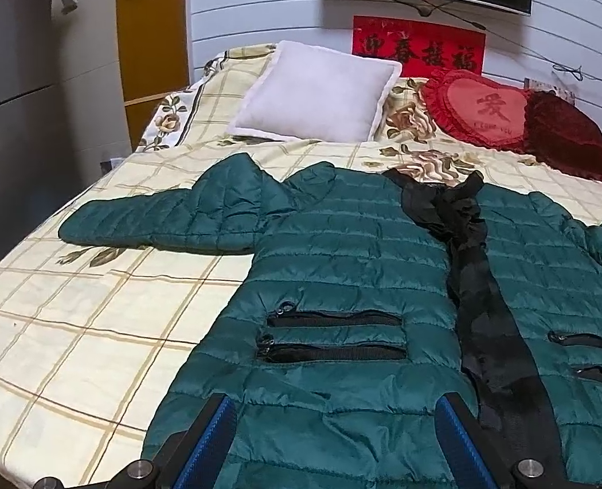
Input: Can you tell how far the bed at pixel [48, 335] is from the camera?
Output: Approximately 31.7 cm.
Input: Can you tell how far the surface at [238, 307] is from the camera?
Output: Approximately 29.9 cm.
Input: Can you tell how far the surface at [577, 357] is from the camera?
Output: Approximately 22.0 cm.
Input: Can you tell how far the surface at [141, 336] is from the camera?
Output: Approximately 31.0 cm.
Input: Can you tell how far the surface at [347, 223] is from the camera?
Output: Approximately 42.0 cm.
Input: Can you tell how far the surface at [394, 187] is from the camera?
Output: Approximately 52.6 cm.
